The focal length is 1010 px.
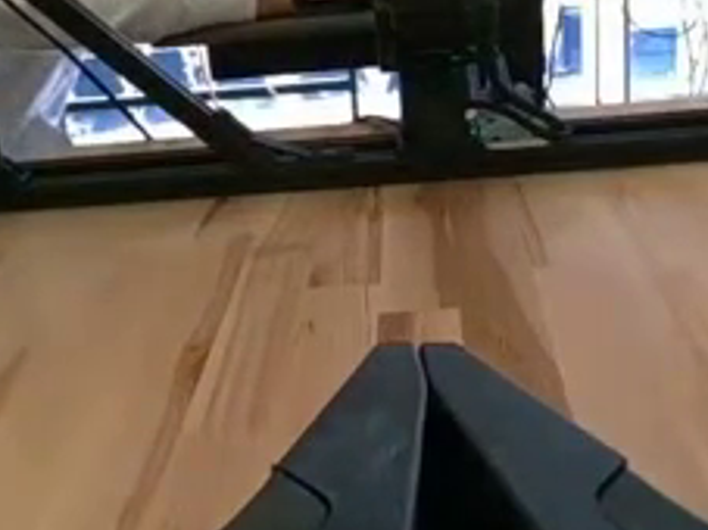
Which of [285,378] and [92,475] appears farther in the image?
[285,378]

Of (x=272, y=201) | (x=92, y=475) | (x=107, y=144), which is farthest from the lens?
(x=107, y=144)

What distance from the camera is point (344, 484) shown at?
7.3 centimetres

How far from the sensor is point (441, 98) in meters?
0.745

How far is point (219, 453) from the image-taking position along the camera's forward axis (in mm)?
445

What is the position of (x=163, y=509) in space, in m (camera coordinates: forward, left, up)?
(0.411, 0.077, -0.098)

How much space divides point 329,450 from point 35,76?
0.824 m

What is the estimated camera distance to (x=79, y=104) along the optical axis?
0.868m

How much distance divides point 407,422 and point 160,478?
36.5 cm

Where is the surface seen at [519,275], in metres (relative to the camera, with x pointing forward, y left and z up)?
(0.586, -0.094, -0.006)

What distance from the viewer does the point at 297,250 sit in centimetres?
65.5

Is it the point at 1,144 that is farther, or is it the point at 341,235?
the point at 1,144

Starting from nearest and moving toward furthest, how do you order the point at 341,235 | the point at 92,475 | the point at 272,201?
the point at 92,475 → the point at 341,235 → the point at 272,201

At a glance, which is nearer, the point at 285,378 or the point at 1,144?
the point at 285,378

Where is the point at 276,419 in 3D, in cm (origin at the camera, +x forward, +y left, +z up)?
(46.5, 3.6, -7.0)

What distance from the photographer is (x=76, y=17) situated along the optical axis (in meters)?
0.776

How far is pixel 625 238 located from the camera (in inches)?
24.46

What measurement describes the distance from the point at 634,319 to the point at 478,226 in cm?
16.3

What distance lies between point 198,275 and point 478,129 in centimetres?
26.4

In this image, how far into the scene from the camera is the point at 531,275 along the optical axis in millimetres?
585

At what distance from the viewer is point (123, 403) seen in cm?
49.4

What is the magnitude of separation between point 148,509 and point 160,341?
0.503 ft

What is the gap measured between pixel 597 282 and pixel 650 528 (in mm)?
513
